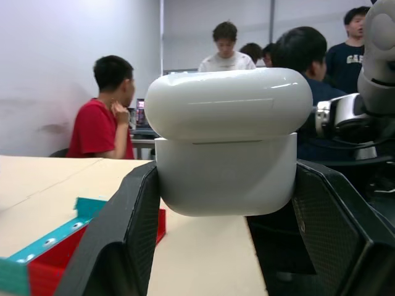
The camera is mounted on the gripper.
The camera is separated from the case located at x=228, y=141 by 8.4 cm.
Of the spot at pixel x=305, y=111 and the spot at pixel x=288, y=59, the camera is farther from the spot at pixel x=288, y=59.
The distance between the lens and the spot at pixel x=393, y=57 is 22.4 cm.
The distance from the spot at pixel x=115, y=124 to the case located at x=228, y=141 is 112.9 cm.
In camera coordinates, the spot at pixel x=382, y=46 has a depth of 22.6 cm.
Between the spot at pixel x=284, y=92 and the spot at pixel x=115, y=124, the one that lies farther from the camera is the spot at pixel x=115, y=124.
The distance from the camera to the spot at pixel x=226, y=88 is 7.4 cm.
